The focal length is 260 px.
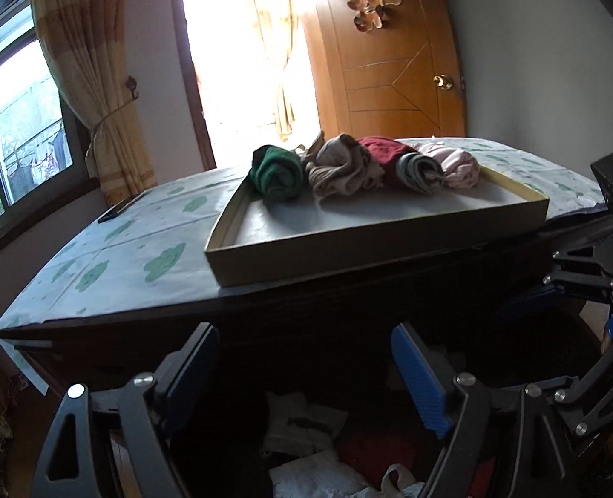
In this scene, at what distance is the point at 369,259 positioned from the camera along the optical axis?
176 mm

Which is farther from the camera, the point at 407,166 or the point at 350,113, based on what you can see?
the point at 350,113

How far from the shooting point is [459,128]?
844 millimetres

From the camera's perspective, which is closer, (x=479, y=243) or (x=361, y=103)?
(x=479, y=243)

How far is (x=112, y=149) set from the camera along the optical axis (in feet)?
2.603

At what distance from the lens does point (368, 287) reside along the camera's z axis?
6.81 inches

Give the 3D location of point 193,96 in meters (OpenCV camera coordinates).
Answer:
(-0.522, -0.718, 0.985)

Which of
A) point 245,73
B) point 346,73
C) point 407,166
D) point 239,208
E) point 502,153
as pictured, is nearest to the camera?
point 407,166

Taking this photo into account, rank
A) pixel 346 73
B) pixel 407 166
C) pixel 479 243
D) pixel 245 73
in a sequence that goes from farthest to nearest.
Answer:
pixel 245 73, pixel 346 73, pixel 407 166, pixel 479 243

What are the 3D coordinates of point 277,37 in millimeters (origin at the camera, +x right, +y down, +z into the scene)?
(-313, -2348, 2175)

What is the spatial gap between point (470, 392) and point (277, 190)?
0.253 metres

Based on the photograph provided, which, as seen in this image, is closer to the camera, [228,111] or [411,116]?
[411,116]

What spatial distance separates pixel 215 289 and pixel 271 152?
17.2cm

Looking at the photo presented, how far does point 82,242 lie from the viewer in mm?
376

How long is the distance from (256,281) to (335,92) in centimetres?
143.3

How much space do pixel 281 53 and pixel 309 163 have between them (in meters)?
2.908

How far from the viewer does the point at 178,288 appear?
0.191 metres

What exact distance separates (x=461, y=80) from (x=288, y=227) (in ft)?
3.369

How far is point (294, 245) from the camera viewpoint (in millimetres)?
167

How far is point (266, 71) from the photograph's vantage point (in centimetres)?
233.6

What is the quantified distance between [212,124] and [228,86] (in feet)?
1.463

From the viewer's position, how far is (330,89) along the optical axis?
4.263 ft

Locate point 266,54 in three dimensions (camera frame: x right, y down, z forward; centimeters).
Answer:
(-42.7, -211.8, 223.5)
